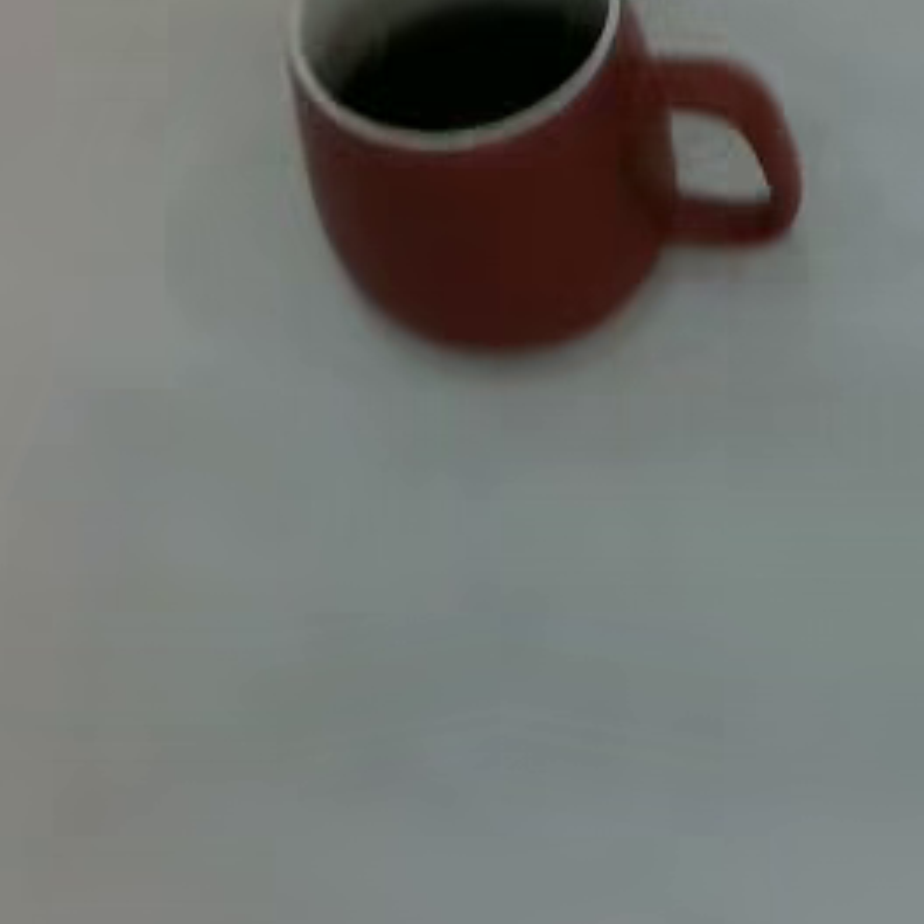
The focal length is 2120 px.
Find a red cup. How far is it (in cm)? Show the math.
Position in the image: (498, 236)
Edge pixels: (315, 208), (644, 46)
Apparent size = √((644 − 315)² + (208 − 46)²) = 367 px
True size ≈ 9.3 cm
Distance = focal length × true size / apparent size = 2120 × 9.3 / 367 = 53.7 cm
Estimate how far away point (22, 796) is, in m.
0.518
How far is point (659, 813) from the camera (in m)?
0.512
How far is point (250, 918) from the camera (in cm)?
50.2
